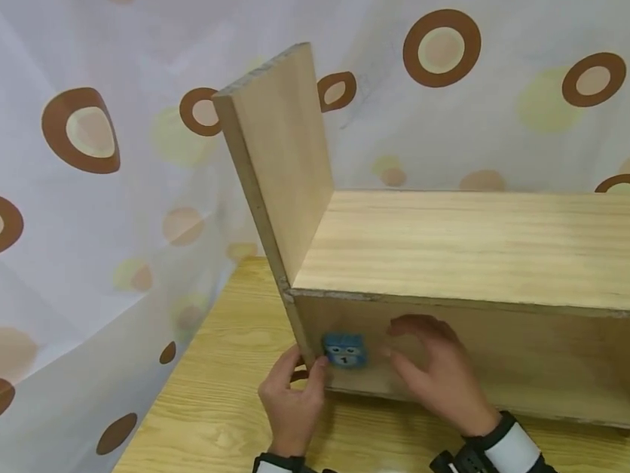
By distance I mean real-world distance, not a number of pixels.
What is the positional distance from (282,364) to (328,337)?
0.07m

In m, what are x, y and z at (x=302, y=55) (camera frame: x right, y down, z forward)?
(-0.012, -0.197, 0.373)

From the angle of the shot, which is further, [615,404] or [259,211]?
[615,404]

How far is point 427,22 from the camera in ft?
1.56

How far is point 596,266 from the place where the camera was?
1.053 feet

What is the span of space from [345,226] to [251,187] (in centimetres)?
15.9

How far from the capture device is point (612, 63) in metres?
0.45

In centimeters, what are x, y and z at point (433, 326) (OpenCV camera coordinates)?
(13.0, 10.8, 39.7)

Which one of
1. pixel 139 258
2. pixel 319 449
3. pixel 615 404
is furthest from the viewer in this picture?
pixel 139 258

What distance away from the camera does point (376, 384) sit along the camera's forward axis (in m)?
0.48

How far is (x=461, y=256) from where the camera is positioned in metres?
0.36

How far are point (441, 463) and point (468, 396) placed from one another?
3.65 inches

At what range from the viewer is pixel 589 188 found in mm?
565

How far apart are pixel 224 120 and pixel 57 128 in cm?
27.2

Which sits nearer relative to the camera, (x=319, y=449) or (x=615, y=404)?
(x=615, y=404)

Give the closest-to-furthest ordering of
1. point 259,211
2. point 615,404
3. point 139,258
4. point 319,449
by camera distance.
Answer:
point 259,211
point 615,404
point 319,449
point 139,258

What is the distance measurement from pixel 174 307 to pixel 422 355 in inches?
18.90

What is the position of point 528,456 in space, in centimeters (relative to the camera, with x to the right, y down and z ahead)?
(18.7, 21.4, 31.0)

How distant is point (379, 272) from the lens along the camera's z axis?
1.182 feet

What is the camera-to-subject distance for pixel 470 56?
48.7 centimetres

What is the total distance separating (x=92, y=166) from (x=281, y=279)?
10.71 inches

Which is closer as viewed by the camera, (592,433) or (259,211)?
(259,211)

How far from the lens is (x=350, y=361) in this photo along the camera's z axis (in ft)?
1.61
